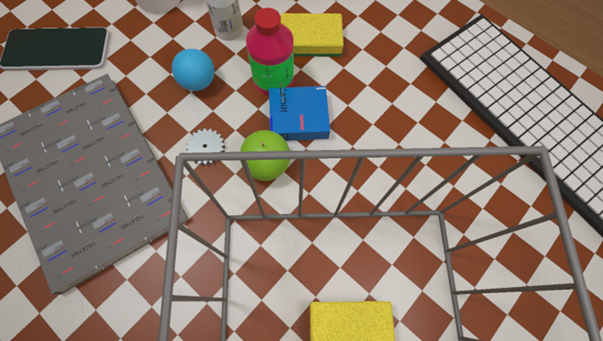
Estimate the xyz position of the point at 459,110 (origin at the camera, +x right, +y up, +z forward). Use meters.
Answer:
(0.227, 0.087, 0.521)

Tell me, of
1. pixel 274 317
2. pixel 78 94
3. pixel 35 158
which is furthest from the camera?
pixel 78 94

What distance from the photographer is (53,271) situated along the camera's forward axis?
0.419 metres

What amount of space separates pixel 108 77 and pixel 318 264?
387mm

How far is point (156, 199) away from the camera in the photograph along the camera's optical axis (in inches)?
17.71

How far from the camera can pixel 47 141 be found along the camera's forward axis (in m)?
0.474

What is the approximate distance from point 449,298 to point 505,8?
4.632 ft

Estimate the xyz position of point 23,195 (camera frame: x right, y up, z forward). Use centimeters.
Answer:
(-34.5, -3.0, 44.9)

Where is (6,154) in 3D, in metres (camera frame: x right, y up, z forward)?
(-0.381, 0.021, 0.467)

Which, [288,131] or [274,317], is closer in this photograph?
[274,317]

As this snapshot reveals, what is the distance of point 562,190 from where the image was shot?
46.9 centimetres

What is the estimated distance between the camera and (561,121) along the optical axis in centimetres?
50.2

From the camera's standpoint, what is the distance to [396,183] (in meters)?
0.338

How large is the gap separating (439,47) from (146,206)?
46.8 cm

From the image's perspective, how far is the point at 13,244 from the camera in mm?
446

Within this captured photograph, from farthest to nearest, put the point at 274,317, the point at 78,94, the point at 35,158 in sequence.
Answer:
the point at 78,94 → the point at 35,158 → the point at 274,317

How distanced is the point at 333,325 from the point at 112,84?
0.430 meters

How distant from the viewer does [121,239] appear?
1.420 ft

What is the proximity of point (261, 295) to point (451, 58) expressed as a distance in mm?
426

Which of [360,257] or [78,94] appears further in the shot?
[78,94]

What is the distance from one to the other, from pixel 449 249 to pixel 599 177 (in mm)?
230

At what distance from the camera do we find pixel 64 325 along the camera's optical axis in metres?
0.416

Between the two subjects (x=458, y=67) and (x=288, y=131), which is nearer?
(x=288, y=131)
